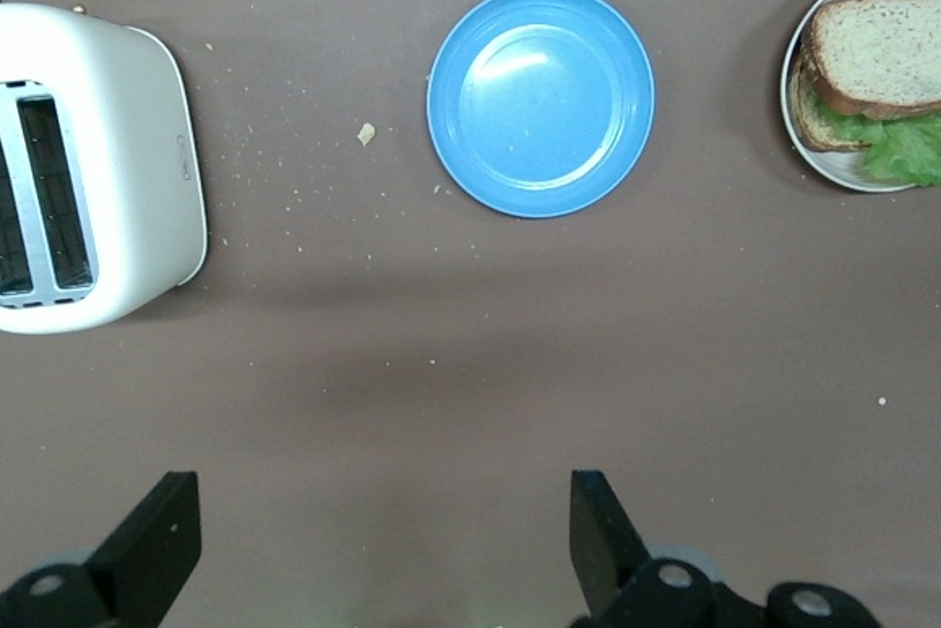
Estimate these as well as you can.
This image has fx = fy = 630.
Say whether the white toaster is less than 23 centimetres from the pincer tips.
nope
